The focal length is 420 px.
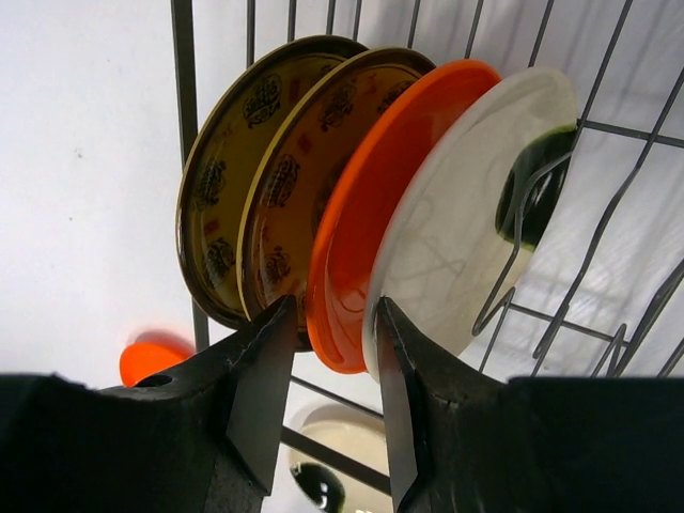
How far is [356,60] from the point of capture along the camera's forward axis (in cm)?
15.9

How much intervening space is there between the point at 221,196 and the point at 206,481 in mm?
128

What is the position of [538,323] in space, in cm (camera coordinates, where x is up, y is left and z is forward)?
(-4.5, -12.1, 27.0)

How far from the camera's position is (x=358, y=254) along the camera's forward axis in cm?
16.1

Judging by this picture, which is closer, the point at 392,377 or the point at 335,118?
the point at 392,377

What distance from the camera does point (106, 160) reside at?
37.5 cm

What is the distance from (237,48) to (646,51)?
0.766ft

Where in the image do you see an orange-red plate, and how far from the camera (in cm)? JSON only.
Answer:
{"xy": [385, 182], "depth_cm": 15.3}

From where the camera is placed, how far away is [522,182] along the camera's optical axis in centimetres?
20.8

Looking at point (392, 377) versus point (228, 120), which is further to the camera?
point (228, 120)

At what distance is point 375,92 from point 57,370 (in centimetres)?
64.5

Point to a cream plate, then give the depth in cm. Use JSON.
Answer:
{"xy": [470, 214], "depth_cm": 19.0}

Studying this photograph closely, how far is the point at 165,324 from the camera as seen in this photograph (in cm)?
44.0

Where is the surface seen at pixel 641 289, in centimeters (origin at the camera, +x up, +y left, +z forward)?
(-2.0, -16.6, 23.7)

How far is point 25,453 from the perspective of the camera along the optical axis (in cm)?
3.3

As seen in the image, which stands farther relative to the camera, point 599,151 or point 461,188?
point 599,151

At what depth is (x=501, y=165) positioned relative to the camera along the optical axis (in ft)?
0.614

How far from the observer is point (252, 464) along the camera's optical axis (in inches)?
3.47

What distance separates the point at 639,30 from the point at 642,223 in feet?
0.314
